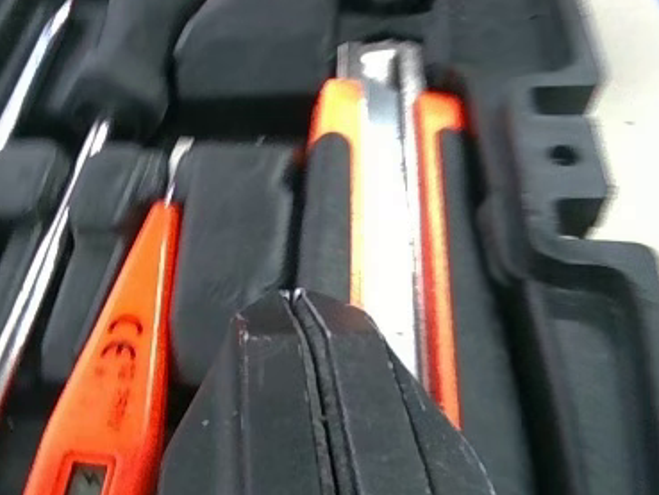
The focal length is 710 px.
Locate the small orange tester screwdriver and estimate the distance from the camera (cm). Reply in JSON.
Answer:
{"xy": [93, 472], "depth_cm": 9.6}

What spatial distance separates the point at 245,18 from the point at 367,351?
0.340 feet

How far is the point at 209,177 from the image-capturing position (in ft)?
0.42

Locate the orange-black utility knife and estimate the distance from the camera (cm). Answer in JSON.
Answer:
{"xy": [388, 231], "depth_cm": 12.6}

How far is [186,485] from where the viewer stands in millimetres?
59

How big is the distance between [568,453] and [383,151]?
0.224 ft

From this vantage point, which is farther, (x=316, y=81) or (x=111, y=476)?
(x=316, y=81)

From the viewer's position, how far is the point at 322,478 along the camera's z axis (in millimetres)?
60

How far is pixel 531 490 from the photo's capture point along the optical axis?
0.09m

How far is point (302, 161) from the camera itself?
0.14 meters

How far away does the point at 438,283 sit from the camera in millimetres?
115

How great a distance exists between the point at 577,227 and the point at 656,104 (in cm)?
6.9

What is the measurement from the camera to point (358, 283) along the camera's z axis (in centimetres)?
11.7

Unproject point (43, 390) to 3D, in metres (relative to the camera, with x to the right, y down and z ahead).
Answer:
(-0.047, 0.024, 0.112)

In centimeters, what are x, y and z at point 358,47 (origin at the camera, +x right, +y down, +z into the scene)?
(0.6, -4.4, 16.1)

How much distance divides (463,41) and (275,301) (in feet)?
0.26

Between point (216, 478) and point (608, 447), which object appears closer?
point (216, 478)

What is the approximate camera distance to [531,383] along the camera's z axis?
0.10 meters

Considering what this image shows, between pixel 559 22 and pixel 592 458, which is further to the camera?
pixel 559 22
